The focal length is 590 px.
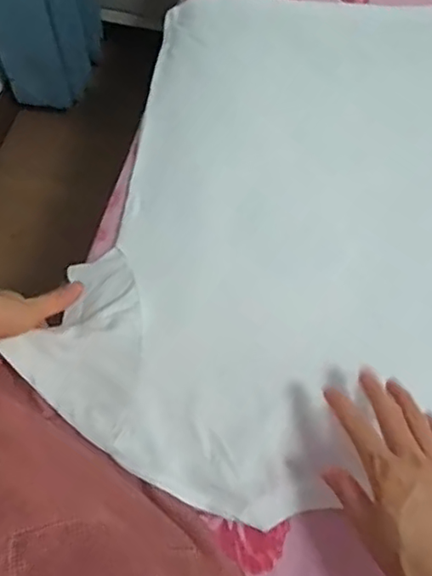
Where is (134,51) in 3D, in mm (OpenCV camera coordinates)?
(-188, -547, 1294)

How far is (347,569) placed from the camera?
529 mm

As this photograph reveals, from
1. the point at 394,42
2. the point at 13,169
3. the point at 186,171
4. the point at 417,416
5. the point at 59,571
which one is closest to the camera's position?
the point at 59,571

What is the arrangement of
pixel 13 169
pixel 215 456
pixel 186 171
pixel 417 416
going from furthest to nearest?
pixel 13 169, pixel 186 171, pixel 215 456, pixel 417 416

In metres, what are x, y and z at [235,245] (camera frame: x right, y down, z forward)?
(0.022, -0.048, 0.628)

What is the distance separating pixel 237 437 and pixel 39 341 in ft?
0.685

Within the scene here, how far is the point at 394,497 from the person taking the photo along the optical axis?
1.462 feet

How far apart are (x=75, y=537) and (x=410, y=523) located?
22.7cm

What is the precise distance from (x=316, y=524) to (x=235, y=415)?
113mm

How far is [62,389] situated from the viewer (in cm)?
57.4

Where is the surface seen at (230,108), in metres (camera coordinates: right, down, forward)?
(0.018, -0.217, 0.682)

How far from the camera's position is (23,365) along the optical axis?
0.579m

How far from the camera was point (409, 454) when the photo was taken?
0.462m

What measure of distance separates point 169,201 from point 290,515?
1.083ft

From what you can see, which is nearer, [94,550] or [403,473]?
[94,550]

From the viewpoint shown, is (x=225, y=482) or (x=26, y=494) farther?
(x=225, y=482)

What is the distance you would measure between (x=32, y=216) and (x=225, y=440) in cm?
84.3

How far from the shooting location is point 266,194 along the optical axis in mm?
648

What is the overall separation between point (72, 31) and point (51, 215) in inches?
15.66

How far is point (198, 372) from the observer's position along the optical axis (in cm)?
58.7

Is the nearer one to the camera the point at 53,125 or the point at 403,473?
the point at 403,473

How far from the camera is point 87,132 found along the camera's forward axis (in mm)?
1344

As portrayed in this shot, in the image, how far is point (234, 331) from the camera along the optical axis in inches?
23.64
